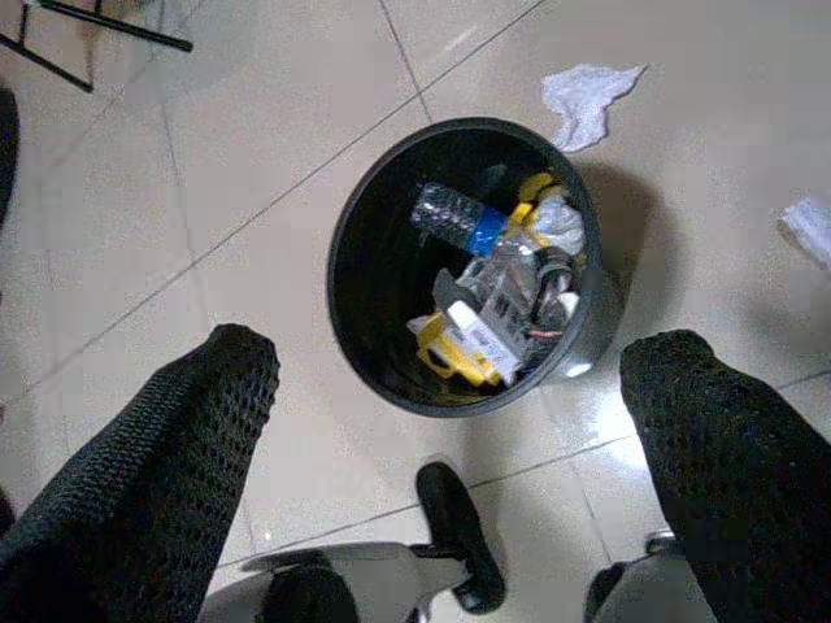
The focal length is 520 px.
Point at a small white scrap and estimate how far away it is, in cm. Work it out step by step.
Location: (581, 91)
Edge pixels: (594, 65), (594, 143)
Size in pixels = 143 − 65 = 78 px
True size ≈ 9.6 cm
Depth = focal length × true size ÷ size in pixels = 520 × 9.6 ÷ 78 = 64.0 cm
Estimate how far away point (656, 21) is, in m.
0.609
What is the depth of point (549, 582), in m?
0.608
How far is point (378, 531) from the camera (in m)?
0.741
